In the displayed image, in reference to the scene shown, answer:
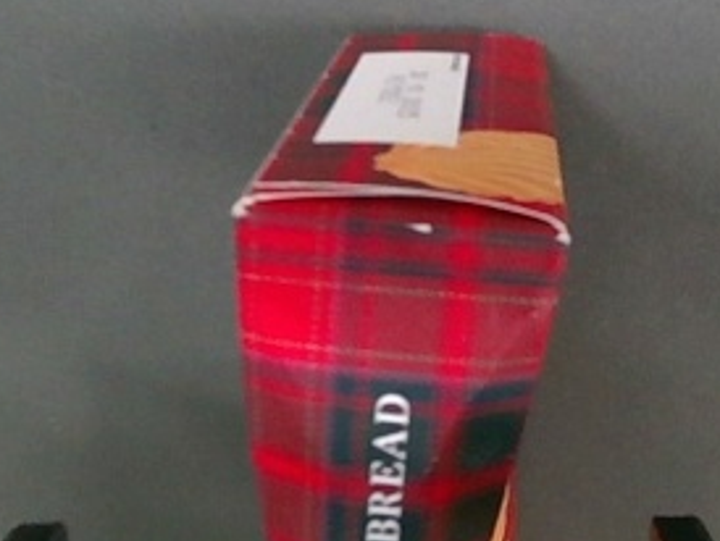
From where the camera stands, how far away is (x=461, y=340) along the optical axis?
119 millimetres

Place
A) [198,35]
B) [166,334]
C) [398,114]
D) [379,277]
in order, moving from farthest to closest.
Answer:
[166,334], [198,35], [398,114], [379,277]

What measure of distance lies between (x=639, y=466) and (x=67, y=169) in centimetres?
15.1

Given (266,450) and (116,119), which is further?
(116,119)

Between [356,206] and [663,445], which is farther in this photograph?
[663,445]

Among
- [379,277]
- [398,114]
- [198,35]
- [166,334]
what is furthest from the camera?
[166,334]

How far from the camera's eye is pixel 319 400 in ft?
0.402

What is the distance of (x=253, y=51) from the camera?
0.700ft

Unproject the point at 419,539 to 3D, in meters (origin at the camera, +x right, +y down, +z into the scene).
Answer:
(0.008, 0.033, 0.129)

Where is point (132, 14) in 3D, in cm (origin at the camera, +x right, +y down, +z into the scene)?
(-4.7, -5.4, 21.2)

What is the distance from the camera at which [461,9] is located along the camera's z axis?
20.6cm

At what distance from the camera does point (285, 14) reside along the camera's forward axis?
0.210 metres

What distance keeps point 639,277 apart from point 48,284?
135 mm

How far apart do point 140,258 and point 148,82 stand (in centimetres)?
4.1

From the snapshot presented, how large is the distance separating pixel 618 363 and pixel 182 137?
0.366 feet

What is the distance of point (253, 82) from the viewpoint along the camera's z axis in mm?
216

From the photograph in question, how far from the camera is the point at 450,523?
0.130m

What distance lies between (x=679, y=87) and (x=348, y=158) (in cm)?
10.4

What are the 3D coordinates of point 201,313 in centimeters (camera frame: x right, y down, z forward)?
(-3.6, 1.0, 23.9)

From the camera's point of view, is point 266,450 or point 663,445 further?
point 663,445

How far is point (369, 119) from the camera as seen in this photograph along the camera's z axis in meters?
0.152

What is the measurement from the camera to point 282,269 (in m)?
0.119

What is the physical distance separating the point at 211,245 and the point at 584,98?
3.49 inches
